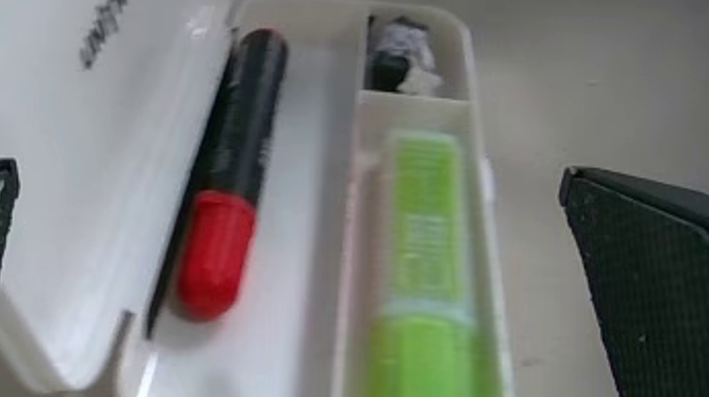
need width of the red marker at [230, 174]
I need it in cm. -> 1.5 cm
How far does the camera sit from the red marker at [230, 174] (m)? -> 0.215 m
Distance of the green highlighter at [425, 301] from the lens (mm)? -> 186 mm
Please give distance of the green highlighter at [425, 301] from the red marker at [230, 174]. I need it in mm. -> 61 mm
